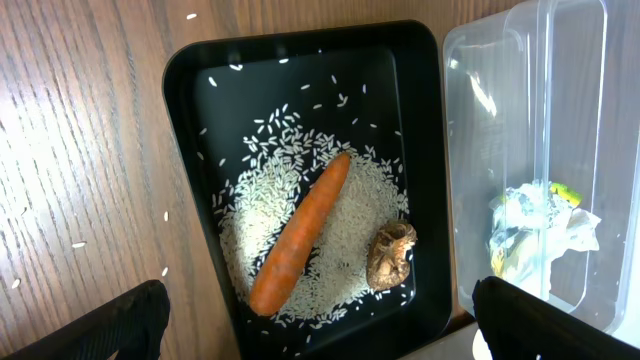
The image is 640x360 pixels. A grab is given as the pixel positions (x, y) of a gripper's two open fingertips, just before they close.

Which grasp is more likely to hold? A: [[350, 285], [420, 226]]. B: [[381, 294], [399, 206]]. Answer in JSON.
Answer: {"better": "B", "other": "blocked"}

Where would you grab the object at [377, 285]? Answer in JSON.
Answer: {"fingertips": [[359, 255], [408, 256]]}

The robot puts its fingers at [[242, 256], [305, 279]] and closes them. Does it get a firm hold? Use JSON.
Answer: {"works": true}

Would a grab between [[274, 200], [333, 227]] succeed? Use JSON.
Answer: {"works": true}

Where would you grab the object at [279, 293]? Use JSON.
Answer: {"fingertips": [[271, 215], [322, 238]]}

